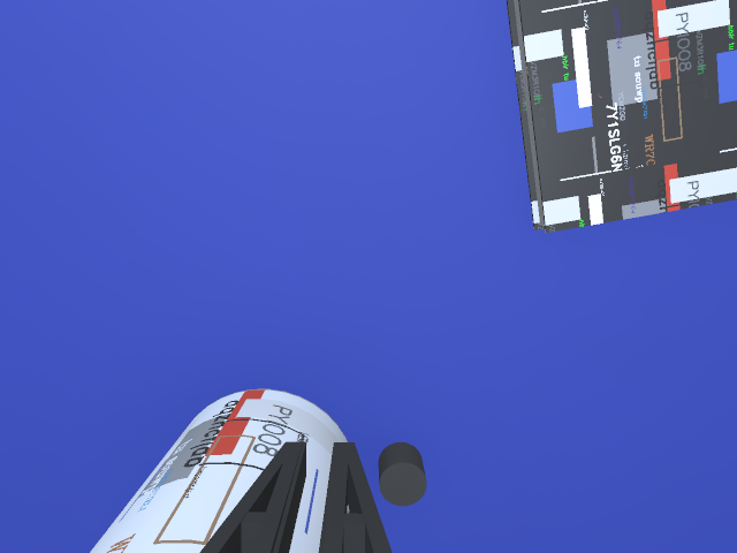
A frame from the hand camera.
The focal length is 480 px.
Operator: how far away is the spot at [511, 381] from the cap @ [402, 474]
Tell me briefly.
Robot: About 51mm, straight-line.
Operator: how far away is the spot at [426, 504] from the spot at [354, 425]
Tell me briefly.
Robot: About 42mm, straight-line.
Operator: how far away is the spot at [625, 250] from the spot at [655, 531]
Tell me briefly.
Robot: About 111mm, straight-line.
